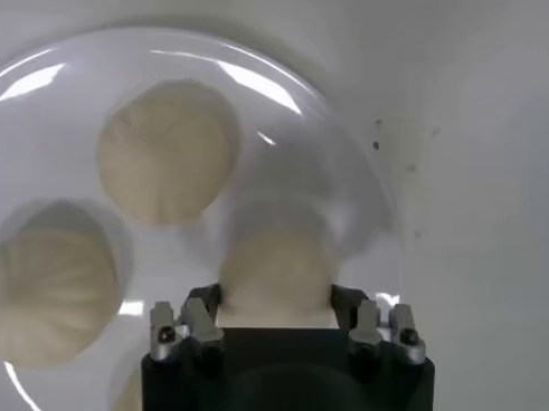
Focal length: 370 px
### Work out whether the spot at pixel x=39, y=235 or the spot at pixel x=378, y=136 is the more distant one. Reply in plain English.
I think the spot at pixel x=378, y=136.

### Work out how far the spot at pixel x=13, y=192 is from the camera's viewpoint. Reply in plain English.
It's roughly 9 inches from the lens.

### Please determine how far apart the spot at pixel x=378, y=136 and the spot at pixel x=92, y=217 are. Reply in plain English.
I get 8 inches.

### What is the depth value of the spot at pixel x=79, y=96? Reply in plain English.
It's about 9 inches away.

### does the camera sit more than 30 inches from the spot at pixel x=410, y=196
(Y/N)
N

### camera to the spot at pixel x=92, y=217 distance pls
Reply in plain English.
I'd estimate 9 inches.

